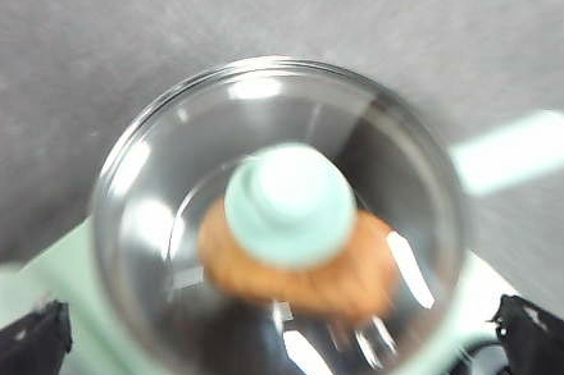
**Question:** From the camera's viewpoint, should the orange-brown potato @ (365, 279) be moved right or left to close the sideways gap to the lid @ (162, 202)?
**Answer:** left

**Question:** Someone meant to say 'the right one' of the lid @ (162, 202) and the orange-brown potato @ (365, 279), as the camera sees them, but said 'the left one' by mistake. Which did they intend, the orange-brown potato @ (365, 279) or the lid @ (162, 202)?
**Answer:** the orange-brown potato

